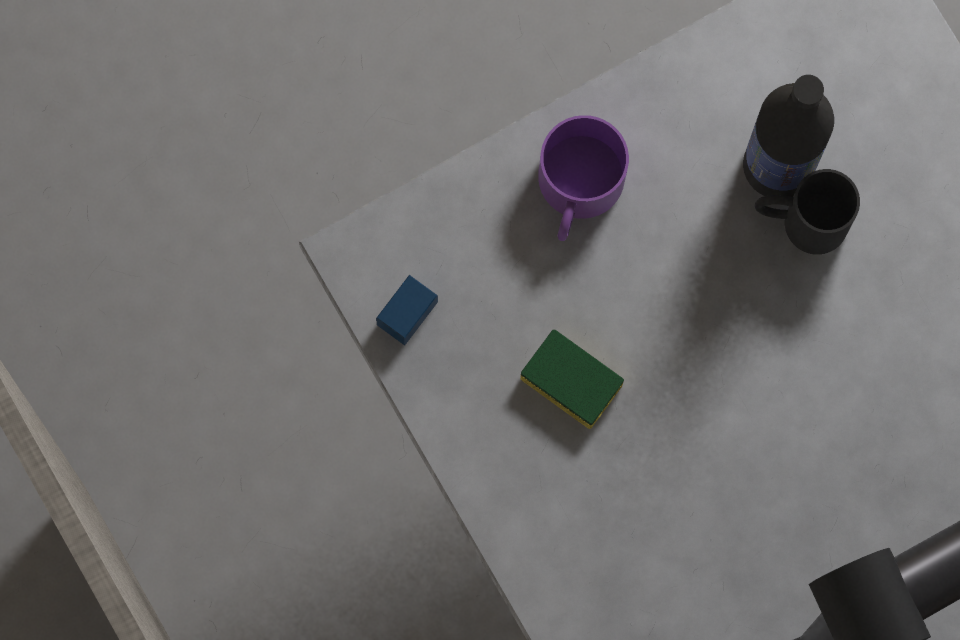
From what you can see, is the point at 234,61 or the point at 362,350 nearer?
the point at 362,350

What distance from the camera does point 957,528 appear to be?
111.90 inches

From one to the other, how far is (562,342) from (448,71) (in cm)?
89.0

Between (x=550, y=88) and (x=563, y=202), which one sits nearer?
(x=563, y=202)

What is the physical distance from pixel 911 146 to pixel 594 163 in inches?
13.26

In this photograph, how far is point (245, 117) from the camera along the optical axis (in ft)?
14.34

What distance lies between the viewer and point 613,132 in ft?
11.74

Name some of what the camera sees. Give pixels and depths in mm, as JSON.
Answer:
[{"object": "block", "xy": [407, 310], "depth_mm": 3569}, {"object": "bottle", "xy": [788, 137], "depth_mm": 3433}]

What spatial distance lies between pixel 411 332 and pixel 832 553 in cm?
49.2

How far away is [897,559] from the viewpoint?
2810 millimetres

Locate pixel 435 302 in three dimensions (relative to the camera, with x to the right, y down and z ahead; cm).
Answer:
(-4.6, -1.8, 359.4)

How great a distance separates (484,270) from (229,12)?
2.983ft

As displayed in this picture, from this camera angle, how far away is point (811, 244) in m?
3.59

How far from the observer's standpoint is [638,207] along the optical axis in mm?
3634

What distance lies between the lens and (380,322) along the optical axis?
3573mm

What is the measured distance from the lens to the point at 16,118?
171.89 inches

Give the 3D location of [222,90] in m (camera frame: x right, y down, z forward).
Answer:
(-0.327, -0.291, 4.376)
